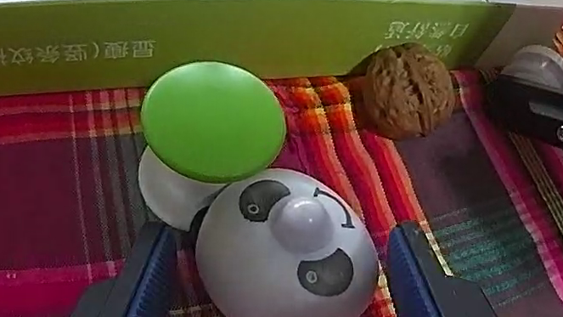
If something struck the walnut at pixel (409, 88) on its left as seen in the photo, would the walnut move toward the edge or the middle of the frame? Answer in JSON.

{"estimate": "the edge"}

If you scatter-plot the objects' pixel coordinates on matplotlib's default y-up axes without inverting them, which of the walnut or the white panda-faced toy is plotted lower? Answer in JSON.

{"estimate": "the walnut"}

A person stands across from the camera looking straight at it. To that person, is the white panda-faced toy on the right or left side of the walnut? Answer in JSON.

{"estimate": "right"}

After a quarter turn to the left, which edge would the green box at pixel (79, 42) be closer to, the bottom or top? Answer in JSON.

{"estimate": "bottom"}

